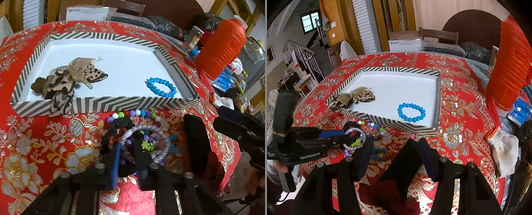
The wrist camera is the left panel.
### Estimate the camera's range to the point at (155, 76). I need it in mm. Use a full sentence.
The point at (155, 76) lies at roughly 255 mm from the camera.

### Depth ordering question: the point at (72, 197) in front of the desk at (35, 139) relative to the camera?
yes

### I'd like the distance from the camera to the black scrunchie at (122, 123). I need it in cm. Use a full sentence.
Looking through the camera, the black scrunchie at (122, 123) is about 13.2 cm away.

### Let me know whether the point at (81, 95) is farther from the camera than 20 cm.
no

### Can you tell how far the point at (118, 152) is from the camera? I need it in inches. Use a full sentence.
The point at (118, 152) lies at roughly 3.8 in from the camera.

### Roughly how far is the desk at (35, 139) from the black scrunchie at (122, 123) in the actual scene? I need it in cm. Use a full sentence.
The desk at (35, 139) and the black scrunchie at (122, 123) sit about 11.9 cm from each other.

